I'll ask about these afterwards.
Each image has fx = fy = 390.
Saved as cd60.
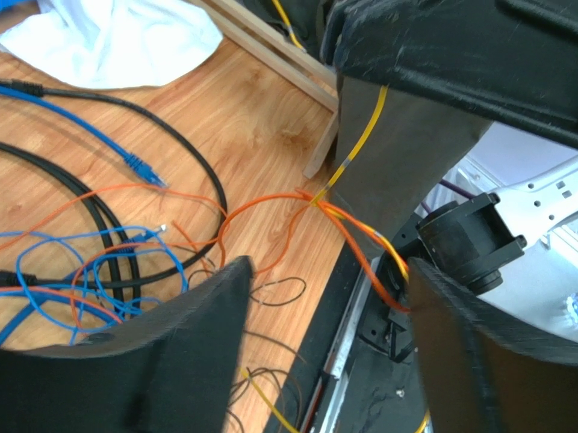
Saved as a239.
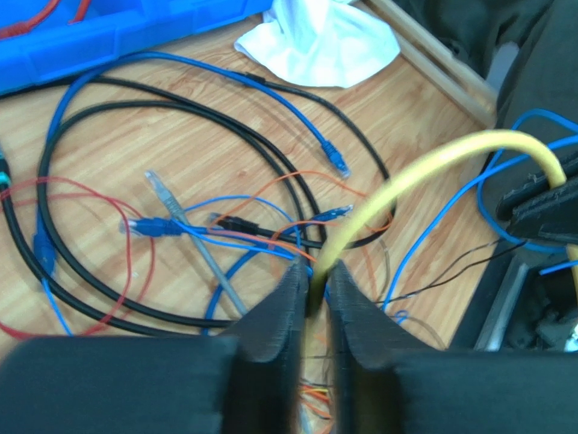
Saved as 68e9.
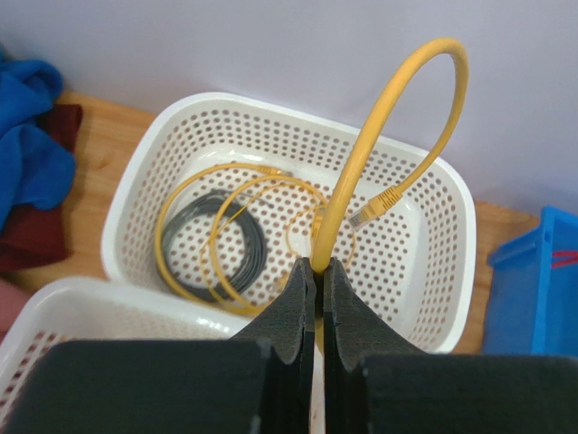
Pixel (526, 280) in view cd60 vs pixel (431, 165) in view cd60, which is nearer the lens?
That would be pixel (431, 165) in view cd60.

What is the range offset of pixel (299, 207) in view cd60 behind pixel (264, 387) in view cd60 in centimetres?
Around 10.8cm, I think.

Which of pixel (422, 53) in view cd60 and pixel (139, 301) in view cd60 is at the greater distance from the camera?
Pixel (139, 301) in view cd60, I'd say.

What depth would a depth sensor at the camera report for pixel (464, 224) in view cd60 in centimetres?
34.2cm from the camera.

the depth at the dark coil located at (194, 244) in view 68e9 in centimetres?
Maybe 45.4cm.

